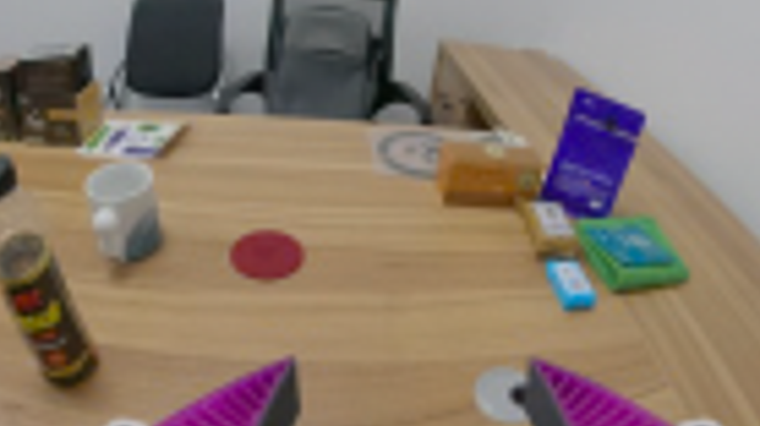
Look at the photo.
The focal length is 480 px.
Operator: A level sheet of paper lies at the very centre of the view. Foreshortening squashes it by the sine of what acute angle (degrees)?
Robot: 35
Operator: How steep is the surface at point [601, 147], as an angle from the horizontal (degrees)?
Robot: 80
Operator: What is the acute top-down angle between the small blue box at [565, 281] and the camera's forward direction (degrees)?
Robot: 4
